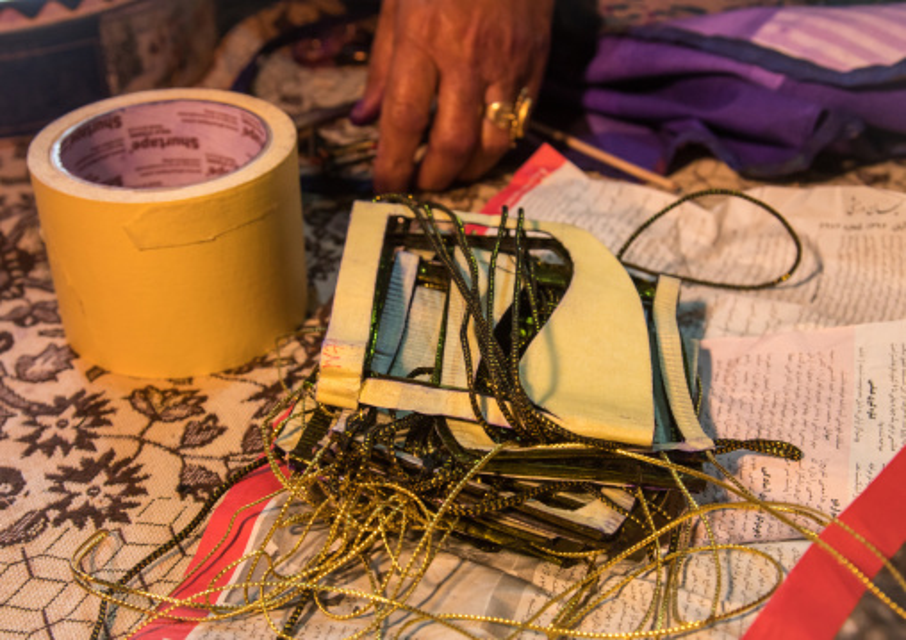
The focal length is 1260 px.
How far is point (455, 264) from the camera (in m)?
0.411
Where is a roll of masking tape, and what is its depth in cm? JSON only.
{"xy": [172, 229], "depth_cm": 40.5}
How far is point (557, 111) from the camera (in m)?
0.606
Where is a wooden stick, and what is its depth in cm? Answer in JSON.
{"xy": [605, 157], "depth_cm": 55.9}
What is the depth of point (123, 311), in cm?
42.0
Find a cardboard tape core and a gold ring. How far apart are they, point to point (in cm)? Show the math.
Cardboard tape core: pixel (161, 145), depth: about 46.4 cm
Gold ring: pixel (510, 114), depth: about 52.9 cm
Difference in the image plane: about 13.3 cm
Depth difference = 52.9 - 46.4 = 6.5 cm
Distance = sqrt(difference in the image plane^2 + depth difference^2) = sqrt(13.3^2 + 6.5^2) = 14.8 cm
